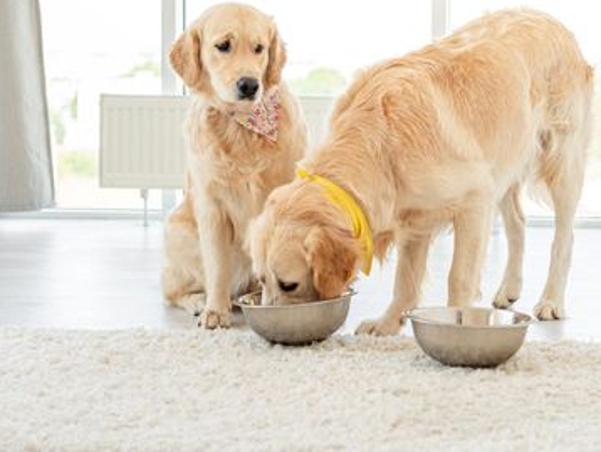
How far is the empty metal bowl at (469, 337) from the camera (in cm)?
203.9
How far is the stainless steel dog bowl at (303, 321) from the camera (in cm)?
219.7
